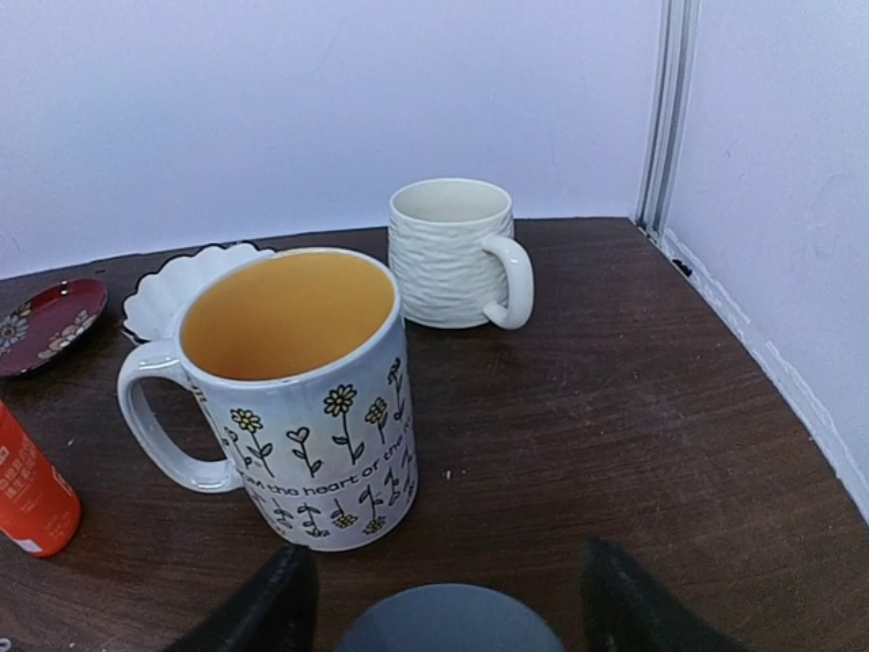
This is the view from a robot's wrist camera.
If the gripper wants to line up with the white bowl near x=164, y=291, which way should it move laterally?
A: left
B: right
A

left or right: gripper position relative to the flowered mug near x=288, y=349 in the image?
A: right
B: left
A

